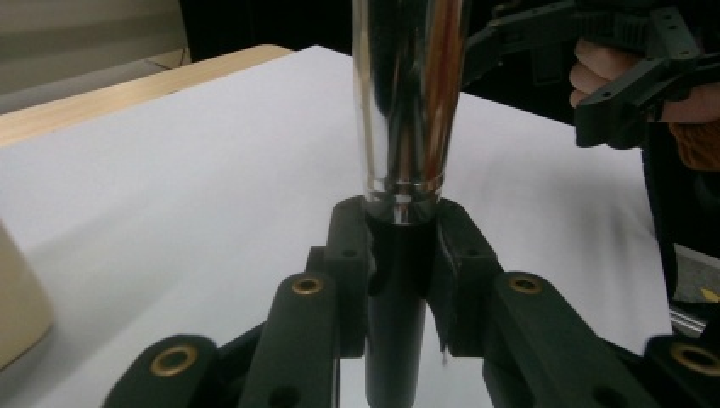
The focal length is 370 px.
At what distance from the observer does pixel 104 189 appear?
27.6cm

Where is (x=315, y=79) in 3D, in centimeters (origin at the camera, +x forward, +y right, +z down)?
(49.8, -6.2, -16.9)

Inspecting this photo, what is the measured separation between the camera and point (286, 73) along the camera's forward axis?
0.503 m

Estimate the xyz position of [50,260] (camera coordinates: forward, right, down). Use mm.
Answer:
(220, -187, 34)

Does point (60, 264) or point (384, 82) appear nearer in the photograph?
point (384, 82)

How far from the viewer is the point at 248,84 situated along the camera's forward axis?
460 mm

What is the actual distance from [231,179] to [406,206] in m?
0.259

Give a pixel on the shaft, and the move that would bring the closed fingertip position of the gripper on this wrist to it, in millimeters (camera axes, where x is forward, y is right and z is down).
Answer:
[408,94], offset (-47, -1, -27)

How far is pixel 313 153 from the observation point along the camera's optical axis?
0.354 metres

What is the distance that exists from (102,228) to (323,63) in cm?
39.6

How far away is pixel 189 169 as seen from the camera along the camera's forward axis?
0.310 m

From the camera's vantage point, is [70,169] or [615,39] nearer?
[615,39]

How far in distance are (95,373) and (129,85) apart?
39.8cm

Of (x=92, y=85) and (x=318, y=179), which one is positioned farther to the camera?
(x=92, y=85)

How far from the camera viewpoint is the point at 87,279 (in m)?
0.215

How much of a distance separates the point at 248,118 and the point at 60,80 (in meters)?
1.370

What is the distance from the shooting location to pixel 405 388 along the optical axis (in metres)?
0.107

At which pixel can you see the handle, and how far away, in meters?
[396,288], 0.091 meters

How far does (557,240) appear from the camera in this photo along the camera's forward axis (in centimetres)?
30.3
